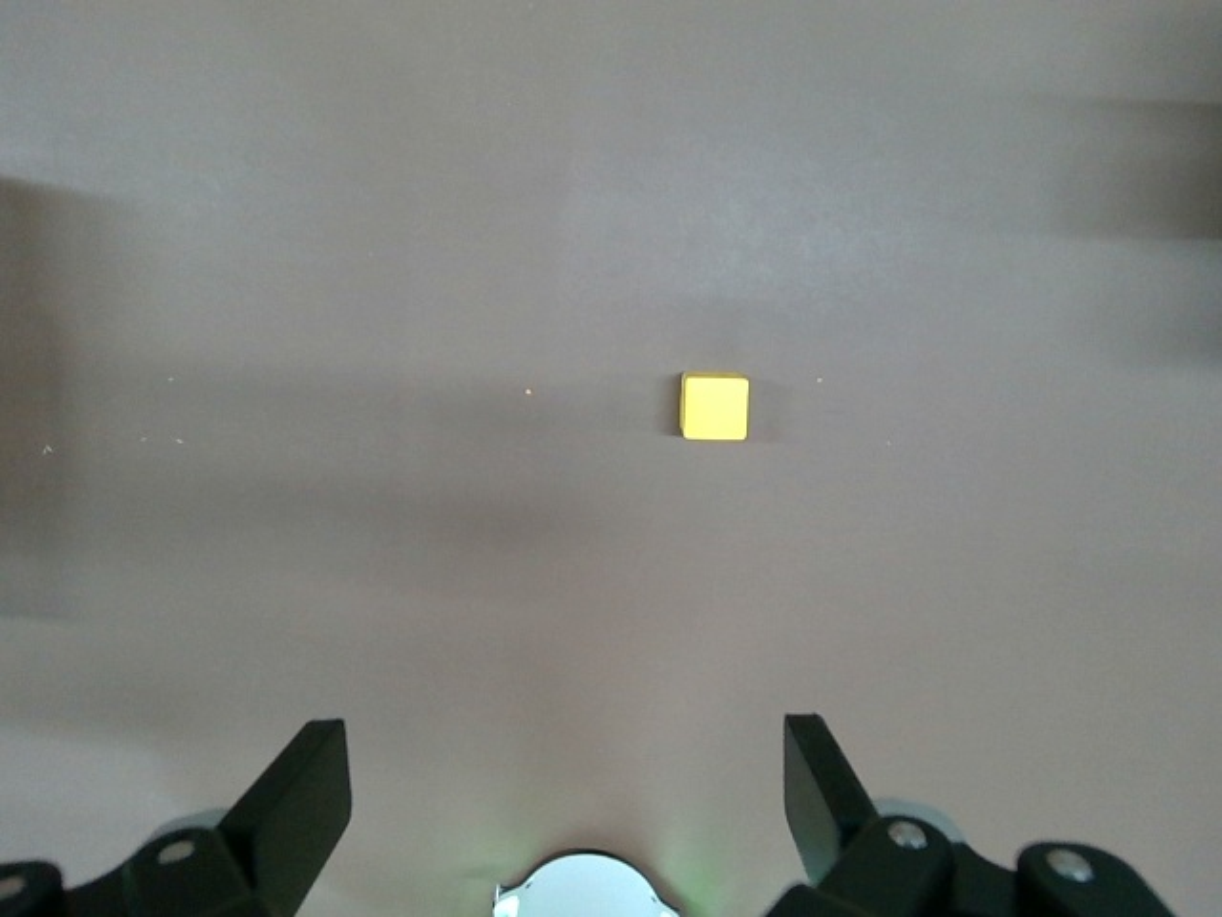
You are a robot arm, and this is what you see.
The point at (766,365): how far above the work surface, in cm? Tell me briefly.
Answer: Relative to the work surface, the height of the point at (766,365) is 0.0 cm.
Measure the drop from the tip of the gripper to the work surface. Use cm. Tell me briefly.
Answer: The tool tip's height over the work surface is 48.2 cm.
